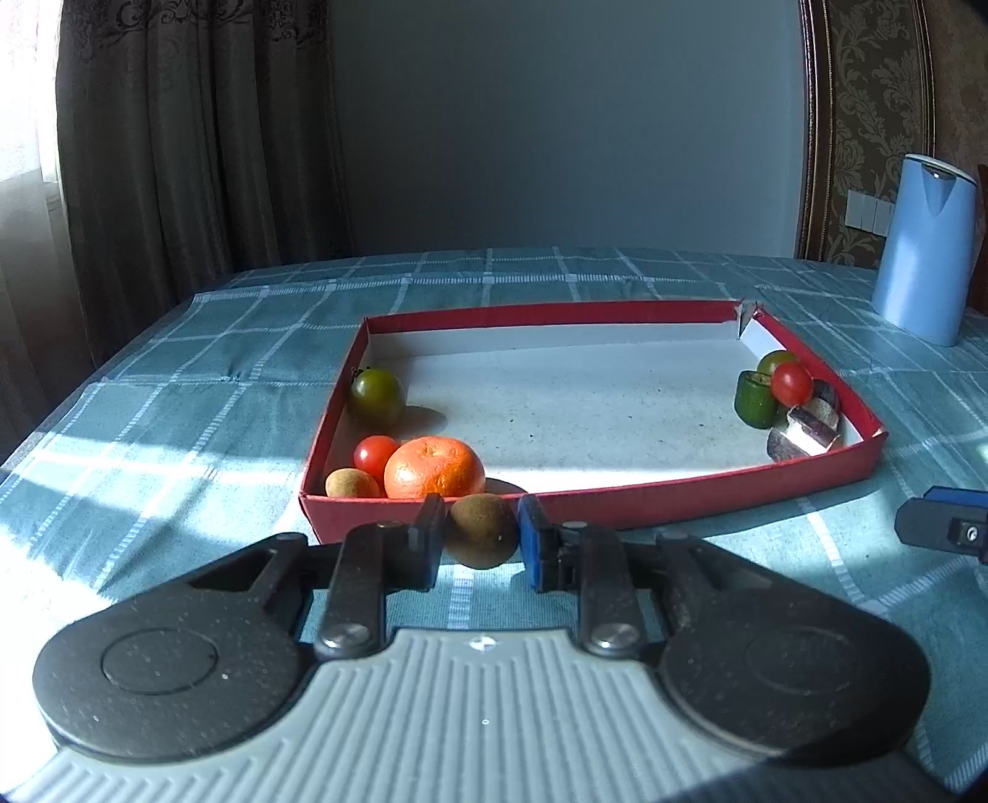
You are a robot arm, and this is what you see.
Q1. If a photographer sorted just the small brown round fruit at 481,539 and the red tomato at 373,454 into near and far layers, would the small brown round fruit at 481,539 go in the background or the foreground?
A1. the foreground

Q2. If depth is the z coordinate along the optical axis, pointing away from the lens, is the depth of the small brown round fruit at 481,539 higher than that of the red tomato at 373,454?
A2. no

